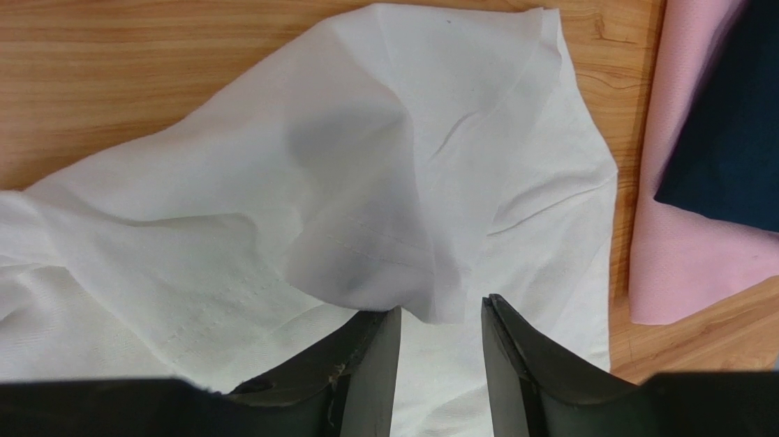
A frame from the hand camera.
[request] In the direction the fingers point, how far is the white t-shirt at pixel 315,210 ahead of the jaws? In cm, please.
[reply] 0.7 cm
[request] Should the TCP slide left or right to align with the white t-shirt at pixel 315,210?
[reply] left
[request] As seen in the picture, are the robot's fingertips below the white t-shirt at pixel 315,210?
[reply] yes
